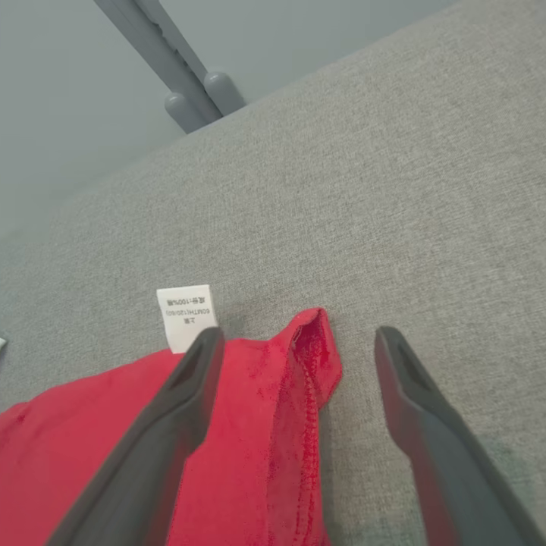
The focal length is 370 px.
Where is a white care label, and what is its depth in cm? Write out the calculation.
Position in the image: (186, 302)
Opposite edges: (164, 322), (213, 312)
Size in pixels = √((213 - 164)² + (322 - 312)²) = 50 px
Actual size ≈ 2.3 cm
Depth = focal length · actual size / size in pixels = 370 · 2.3 / 50 = 17.0 cm
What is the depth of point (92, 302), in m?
0.247
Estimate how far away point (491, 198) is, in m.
0.166
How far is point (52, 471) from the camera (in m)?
0.191
